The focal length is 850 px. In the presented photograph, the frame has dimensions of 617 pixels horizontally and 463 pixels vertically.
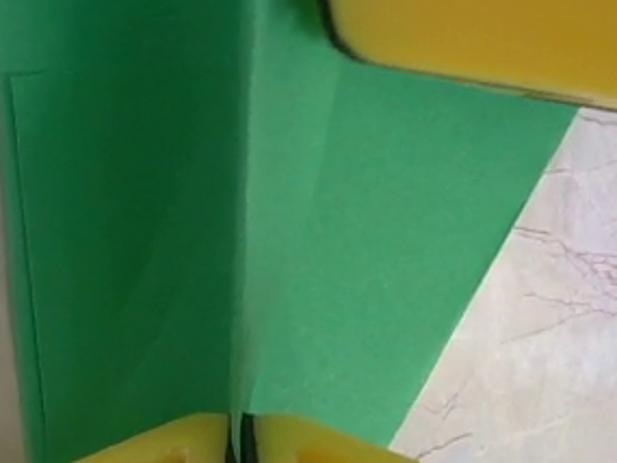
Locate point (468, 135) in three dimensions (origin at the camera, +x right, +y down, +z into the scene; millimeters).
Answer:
(24, -15, 128)

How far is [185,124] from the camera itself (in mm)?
98

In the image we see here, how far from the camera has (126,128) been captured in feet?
0.31

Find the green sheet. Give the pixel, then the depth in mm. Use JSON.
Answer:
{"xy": [139, 5], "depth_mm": 92}

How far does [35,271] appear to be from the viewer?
0.290ft

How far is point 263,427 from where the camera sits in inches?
3.40

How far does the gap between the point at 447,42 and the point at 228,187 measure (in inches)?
1.78

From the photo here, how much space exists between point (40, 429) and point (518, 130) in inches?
3.37

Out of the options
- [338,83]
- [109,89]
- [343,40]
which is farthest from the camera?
[338,83]

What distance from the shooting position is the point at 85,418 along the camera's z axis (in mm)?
94

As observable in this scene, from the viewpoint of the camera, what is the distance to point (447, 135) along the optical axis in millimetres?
125

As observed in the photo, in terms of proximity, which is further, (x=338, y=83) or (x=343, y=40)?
(x=338, y=83)

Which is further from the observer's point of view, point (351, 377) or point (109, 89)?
point (351, 377)

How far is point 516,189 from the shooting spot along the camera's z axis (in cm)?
14.1

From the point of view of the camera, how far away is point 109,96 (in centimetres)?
9.2

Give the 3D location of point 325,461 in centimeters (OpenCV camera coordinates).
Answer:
(0.1, 2.1, 8.1)
